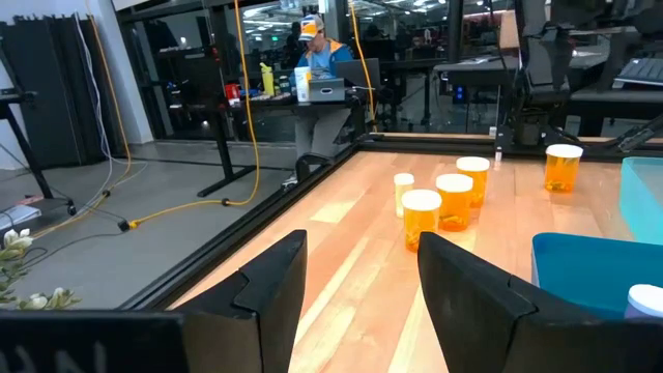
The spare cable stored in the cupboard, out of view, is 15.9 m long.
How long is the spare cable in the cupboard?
The spare cable in the cupboard is 15.9 m long.
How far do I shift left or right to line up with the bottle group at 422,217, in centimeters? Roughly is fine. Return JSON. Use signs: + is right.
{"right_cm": 9}
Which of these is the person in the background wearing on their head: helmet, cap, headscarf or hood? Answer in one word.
Cap
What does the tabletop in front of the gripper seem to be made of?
Light-coloured wood
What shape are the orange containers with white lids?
Cylindrical, like short tubes
